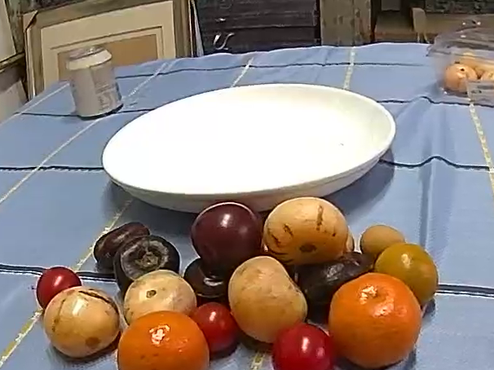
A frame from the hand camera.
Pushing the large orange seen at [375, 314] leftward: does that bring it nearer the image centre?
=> yes
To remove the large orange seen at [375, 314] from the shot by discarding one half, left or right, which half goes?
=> right
